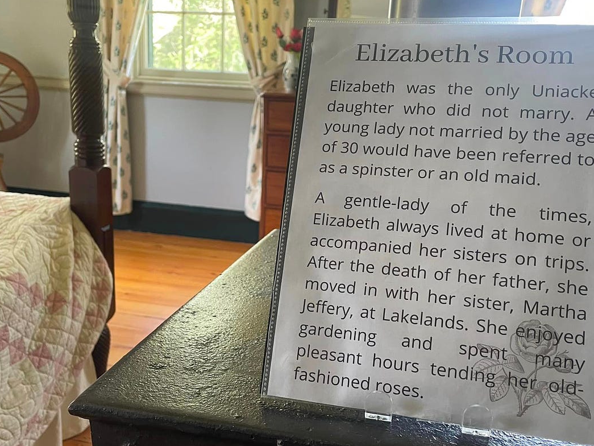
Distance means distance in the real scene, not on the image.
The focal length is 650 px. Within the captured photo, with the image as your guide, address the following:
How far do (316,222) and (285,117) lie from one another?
9.37ft

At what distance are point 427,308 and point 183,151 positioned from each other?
3622mm

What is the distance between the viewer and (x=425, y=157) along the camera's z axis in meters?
0.41

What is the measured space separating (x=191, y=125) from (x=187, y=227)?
626 millimetres

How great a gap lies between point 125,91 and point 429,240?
12.0 feet

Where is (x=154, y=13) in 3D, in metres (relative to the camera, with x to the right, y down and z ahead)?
(-0.84, -1.24, 3.87)

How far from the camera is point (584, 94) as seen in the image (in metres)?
0.40

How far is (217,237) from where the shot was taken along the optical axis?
3967 mm

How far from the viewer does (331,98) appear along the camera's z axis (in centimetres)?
43

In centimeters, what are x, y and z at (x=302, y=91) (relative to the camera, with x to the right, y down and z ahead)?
(0, -9, 44)

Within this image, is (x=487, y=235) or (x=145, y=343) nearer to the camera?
(x=487, y=235)

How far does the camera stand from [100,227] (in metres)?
1.79

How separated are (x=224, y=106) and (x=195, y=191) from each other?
55 centimetres

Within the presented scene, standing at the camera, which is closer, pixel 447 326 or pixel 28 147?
pixel 447 326

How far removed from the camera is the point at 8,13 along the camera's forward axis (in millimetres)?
3976

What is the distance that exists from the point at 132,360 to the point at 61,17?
3861 mm

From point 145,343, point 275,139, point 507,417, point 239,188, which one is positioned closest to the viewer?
point 507,417

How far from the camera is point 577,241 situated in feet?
1.28

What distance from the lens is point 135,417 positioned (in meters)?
0.43

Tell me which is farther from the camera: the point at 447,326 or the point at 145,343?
the point at 145,343

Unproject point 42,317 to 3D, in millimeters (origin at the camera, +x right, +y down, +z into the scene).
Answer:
(-593, 220, 1477)

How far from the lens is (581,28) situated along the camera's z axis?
0.40 metres

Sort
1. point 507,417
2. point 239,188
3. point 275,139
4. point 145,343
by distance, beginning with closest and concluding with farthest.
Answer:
point 507,417, point 145,343, point 275,139, point 239,188
